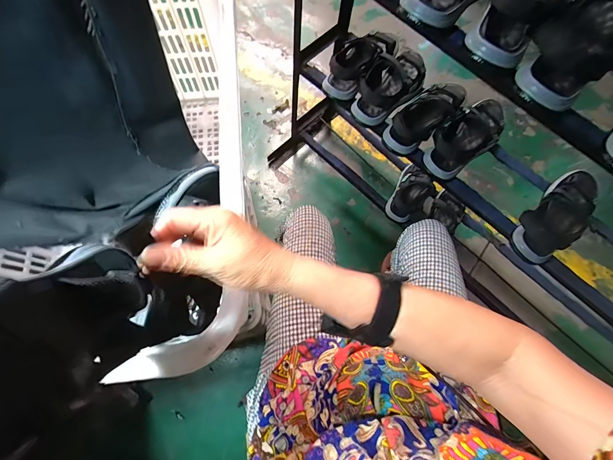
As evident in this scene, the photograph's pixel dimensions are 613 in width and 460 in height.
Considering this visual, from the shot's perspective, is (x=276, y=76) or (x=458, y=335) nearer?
(x=458, y=335)

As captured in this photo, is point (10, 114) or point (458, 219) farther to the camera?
point (458, 219)

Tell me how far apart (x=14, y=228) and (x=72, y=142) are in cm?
14.8

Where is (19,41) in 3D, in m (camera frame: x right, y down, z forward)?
(-0.342, -0.224, 0.357)

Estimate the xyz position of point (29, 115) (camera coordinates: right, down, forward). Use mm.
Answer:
(-370, -153, 400)

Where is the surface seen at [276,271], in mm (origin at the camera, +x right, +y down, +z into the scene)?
(-26, 35, 257)

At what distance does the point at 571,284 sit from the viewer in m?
0.733

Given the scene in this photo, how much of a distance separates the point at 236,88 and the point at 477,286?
96.1 centimetres

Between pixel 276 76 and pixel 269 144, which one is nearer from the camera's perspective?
pixel 269 144

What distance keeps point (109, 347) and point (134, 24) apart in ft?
1.325

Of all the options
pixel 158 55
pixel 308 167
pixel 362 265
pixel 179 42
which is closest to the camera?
pixel 158 55

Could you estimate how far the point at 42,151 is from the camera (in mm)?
424

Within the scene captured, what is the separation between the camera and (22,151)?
1.332ft

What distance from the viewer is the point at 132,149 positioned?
545mm

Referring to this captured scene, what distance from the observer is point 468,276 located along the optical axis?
102.5 centimetres

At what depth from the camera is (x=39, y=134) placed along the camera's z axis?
416 millimetres

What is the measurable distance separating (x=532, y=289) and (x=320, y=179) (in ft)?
2.801

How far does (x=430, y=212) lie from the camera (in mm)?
1090

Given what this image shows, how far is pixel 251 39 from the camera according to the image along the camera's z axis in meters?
1.444

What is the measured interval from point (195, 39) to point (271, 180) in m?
0.531

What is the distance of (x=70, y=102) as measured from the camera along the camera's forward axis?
0.433m

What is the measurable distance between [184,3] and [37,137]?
1.620 ft

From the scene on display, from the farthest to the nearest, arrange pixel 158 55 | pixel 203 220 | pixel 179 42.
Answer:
pixel 179 42 → pixel 158 55 → pixel 203 220
